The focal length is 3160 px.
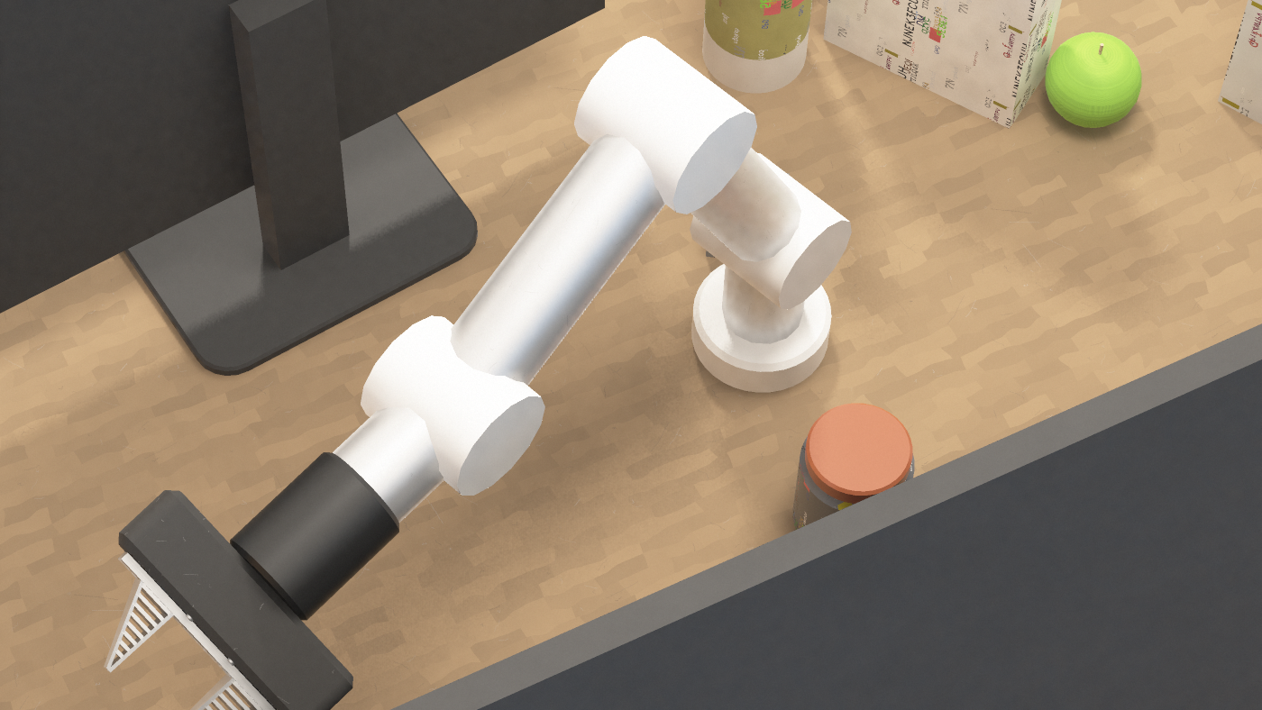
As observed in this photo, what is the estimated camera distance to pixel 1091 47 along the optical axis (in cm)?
223.9

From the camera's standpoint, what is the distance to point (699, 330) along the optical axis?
7.033ft

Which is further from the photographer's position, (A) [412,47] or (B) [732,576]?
(A) [412,47]

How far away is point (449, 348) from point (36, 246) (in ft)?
1.259

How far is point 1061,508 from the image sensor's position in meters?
1.804

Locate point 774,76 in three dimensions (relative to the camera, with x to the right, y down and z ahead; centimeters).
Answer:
(10.3, -20.1, 227.5)

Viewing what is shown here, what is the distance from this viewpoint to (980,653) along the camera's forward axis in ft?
6.331

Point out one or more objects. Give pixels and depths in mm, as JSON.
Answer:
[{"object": "monitor", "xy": [240, 153], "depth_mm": 2102}]

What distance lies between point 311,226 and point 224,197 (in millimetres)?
69

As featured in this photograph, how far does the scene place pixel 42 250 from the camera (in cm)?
205.7

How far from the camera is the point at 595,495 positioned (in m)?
2.112

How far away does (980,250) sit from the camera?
222.2 centimetres

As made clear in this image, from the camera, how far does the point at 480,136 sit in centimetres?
226.4

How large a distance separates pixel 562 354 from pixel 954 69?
0.355 metres

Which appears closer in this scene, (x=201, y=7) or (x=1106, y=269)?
(x=201, y=7)

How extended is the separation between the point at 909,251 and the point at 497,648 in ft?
1.380

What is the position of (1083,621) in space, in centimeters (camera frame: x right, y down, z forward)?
(28.1, 16.6, 197.0)

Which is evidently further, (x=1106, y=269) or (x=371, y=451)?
(x=1106, y=269)
